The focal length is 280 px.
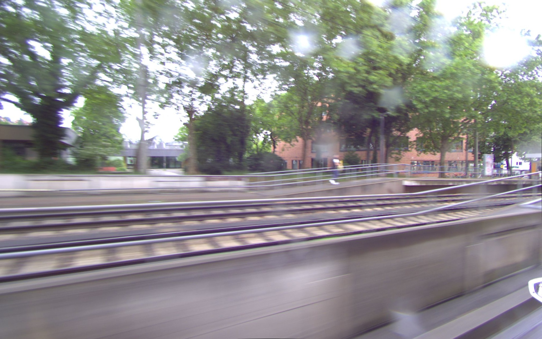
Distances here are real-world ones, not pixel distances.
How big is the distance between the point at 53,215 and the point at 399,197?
49.0 feet

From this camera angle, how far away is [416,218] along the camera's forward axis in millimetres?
9585

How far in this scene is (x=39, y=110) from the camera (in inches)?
897

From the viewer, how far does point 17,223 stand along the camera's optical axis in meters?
6.08

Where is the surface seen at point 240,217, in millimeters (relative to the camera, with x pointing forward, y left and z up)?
(8484, 989, -1333)

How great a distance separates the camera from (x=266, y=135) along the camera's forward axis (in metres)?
55.8

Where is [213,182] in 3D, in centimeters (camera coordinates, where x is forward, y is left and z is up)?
(1306, 281, -50)

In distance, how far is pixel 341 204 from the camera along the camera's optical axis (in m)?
11.1

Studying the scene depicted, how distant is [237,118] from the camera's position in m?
26.6

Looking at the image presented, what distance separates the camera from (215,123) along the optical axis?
24.7 metres

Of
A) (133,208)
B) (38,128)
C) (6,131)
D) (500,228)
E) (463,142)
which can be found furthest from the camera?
(463,142)

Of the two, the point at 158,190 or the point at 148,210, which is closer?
the point at 148,210

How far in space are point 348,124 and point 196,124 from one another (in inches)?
544

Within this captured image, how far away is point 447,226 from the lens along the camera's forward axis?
6.47m

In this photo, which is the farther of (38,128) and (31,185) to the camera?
(38,128)

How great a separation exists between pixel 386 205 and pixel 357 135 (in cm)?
1456

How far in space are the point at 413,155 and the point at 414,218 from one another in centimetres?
4078

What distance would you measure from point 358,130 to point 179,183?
18563 millimetres

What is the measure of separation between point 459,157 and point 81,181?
60511mm

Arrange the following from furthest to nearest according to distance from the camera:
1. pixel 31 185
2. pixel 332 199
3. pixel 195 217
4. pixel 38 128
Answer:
1. pixel 38 128
2. pixel 332 199
3. pixel 31 185
4. pixel 195 217

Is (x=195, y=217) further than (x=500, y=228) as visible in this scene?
Yes

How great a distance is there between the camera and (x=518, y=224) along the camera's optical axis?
3779mm

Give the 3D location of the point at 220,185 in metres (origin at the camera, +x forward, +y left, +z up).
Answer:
(13.26, 2.51, -0.64)
